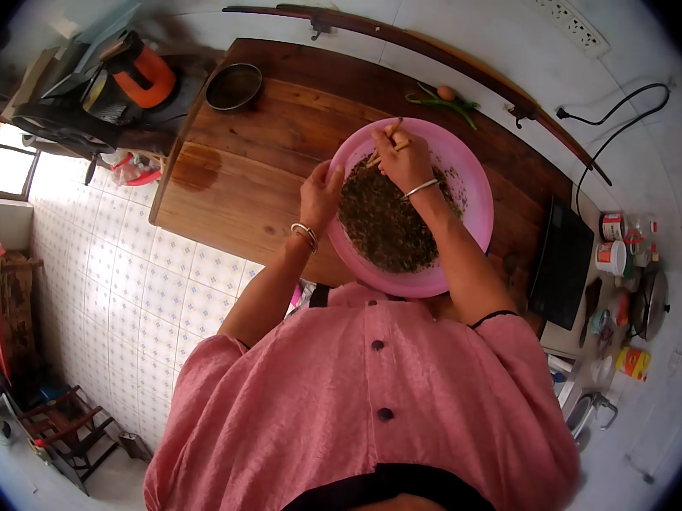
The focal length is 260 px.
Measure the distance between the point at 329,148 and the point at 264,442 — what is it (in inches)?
22.27

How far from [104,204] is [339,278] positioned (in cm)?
178.3

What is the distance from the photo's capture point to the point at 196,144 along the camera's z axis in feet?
1.788

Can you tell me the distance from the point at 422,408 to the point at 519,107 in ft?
2.346

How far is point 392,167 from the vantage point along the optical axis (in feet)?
1.113

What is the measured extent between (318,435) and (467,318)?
0.253m

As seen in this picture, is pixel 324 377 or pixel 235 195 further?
pixel 235 195

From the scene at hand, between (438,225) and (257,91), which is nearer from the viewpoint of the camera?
(438,225)

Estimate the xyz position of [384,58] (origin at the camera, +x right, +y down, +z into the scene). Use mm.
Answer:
(120, -525, 548)

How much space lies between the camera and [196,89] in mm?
616

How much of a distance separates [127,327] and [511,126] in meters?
2.233

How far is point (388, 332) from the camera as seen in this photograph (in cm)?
27.3

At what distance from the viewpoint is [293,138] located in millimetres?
560

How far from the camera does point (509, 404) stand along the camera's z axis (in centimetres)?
16.8

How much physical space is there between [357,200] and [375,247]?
0.342ft

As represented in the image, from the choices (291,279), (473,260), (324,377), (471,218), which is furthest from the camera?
(471,218)

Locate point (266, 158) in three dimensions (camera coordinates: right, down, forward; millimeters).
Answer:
(-171, -223, 559)

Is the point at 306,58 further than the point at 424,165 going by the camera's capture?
Yes

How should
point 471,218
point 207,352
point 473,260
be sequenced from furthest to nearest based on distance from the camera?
point 471,218 > point 473,260 > point 207,352

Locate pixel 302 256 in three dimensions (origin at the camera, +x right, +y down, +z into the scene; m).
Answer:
(-0.058, 0.001, 0.399)

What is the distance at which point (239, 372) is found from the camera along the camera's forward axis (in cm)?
23.4

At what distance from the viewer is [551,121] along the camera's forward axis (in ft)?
1.528

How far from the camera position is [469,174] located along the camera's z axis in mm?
484
